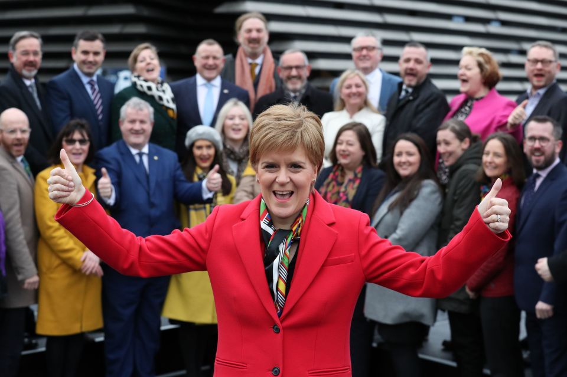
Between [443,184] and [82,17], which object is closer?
[443,184]

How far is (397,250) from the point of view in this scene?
2488 millimetres

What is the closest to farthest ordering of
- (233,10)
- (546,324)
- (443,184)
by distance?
(546,324) → (443,184) → (233,10)

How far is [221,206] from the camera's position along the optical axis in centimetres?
266

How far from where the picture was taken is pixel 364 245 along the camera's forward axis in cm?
250

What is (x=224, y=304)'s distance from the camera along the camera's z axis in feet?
8.14

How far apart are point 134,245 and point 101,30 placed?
7.92 m

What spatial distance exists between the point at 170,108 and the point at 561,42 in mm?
10833

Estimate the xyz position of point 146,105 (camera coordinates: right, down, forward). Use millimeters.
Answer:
(-977, -592, 5000)

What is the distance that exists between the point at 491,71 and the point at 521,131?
1.82 feet

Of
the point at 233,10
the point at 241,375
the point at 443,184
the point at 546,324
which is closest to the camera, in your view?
the point at 241,375

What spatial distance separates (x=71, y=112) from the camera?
5.50m

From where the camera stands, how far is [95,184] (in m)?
4.99

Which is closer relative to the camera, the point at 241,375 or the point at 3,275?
the point at 241,375

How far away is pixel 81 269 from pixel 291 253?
8.78 ft

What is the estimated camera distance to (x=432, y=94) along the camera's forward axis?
5.60m

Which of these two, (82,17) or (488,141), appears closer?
(488,141)

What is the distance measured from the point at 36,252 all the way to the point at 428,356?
2963mm

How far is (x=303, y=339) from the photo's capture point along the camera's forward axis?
241 cm

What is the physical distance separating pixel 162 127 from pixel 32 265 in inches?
59.3

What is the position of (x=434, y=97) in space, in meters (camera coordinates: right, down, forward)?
(1.20, -0.72, 5.58)

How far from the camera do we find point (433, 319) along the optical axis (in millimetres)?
4660

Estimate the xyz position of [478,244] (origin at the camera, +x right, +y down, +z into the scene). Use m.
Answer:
(0.63, 0.18, 2.29)
